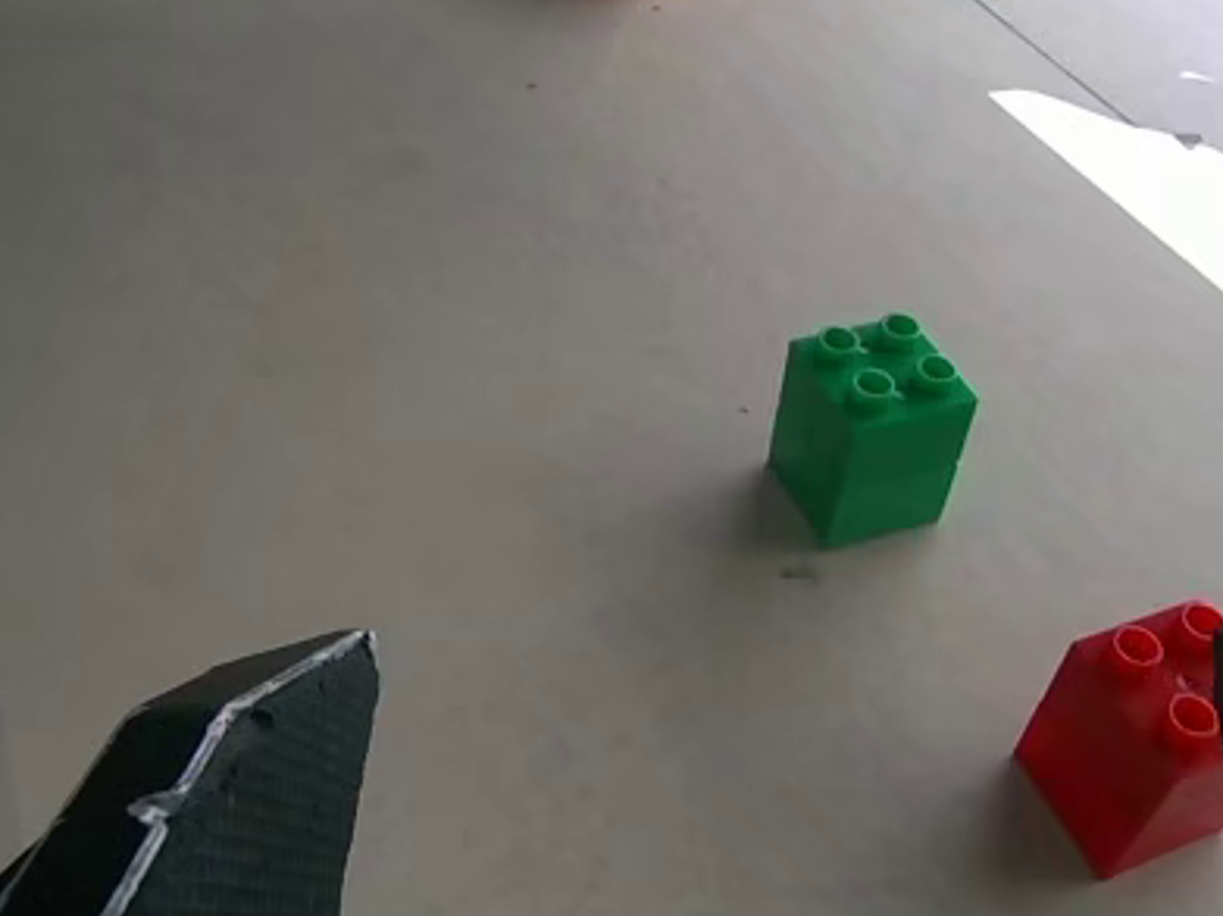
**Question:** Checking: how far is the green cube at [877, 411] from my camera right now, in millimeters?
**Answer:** The green cube at [877, 411] sits about 251 mm away.

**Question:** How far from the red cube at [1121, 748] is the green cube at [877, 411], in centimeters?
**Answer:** 8.3 cm or so.

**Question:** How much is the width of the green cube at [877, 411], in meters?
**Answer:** Close to 0.048 m.

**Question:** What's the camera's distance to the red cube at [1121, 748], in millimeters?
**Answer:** 209 mm.

